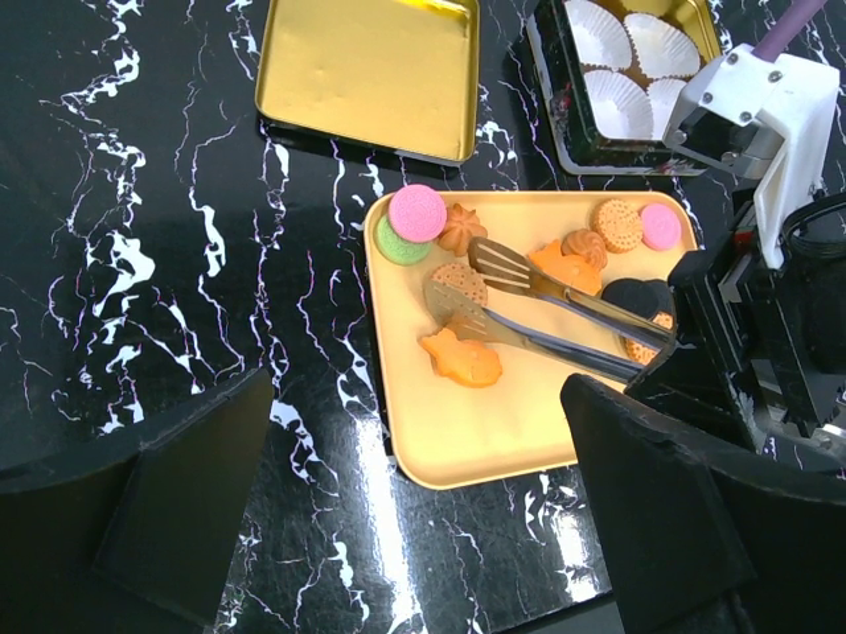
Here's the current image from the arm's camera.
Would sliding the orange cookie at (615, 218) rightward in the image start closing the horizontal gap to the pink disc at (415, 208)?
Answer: no
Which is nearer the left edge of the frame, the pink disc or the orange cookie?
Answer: the pink disc
